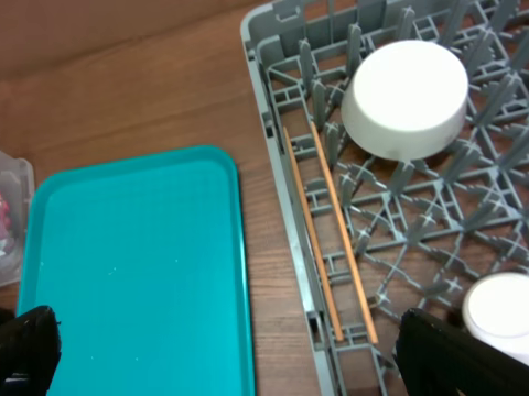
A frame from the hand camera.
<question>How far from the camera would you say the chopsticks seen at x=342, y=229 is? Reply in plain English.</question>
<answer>The camera is 14.4 inches from the chopsticks seen at x=342, y=229.</answer>
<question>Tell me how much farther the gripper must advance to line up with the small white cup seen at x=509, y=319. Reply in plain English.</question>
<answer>It's 4.3 inches.</answer>
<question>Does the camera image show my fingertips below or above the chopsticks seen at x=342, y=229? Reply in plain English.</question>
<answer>In the camera image, the fingertips are below the chopsticks seen at x=342, y=229.</answer>
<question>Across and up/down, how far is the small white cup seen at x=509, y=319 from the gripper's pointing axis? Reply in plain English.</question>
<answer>The in-plane displacement from the gripper axis to the small white cup seen at x=509, y=319 amounts to 7.3 inches to the right and 4.0 inches down.</answer>
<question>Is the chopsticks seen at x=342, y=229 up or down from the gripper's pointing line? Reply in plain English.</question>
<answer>In the tool frame, the vertical direction toward the chopsticks seen at x=342, y=229 is down.</answer>
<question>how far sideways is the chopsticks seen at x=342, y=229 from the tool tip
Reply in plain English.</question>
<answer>About 4.6 inches to the right, I think.</answer>
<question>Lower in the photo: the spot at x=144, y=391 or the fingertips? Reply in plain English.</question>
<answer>The spot at x=144, y=391 is lower in the photo.</answer>
